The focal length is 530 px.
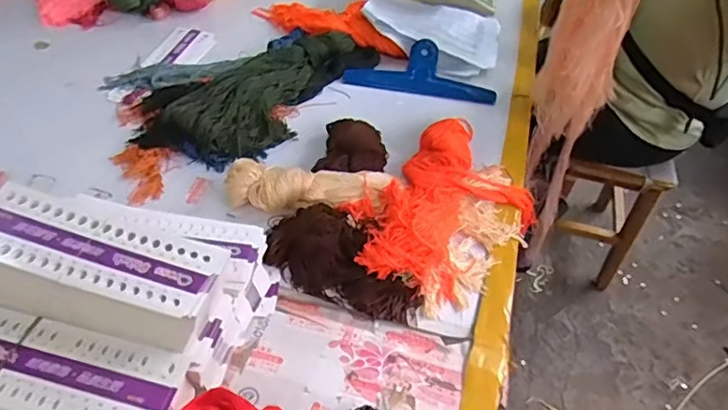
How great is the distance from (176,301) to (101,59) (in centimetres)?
76.6

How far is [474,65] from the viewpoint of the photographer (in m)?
1.127

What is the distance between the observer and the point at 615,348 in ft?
5.076

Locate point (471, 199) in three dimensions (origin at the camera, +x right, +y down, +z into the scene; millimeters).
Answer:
(173, -8, 851)

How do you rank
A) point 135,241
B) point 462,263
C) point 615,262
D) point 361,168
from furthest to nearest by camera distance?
point 615,262 → point 361,168 → point 462,263 → point 135,241

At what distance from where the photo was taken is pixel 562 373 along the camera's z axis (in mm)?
1463

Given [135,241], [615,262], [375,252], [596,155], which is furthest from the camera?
[615,262]

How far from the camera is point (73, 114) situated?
95.2 cm

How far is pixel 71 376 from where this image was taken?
48.1cm

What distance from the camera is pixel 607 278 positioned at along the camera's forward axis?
1688mm

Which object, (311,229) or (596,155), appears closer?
(311,229)

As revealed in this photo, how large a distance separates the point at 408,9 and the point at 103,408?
1.007m

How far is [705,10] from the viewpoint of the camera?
1.009 metres

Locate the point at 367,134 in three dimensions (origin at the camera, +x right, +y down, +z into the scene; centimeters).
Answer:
(0.6, -12.3, 92.4)

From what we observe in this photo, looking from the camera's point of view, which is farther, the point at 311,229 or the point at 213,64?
the point at 213,64

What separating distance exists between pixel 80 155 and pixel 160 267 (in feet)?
1.602

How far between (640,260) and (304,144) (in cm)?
141.1

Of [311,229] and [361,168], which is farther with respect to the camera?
[361,168]

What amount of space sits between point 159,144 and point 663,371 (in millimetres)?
1456

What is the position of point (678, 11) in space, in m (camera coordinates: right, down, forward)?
(0.631, -0.388, 1.063)

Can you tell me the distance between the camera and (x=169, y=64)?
3.490 feet

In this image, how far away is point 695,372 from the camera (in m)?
1.509

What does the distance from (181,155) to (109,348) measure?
0.443 meters
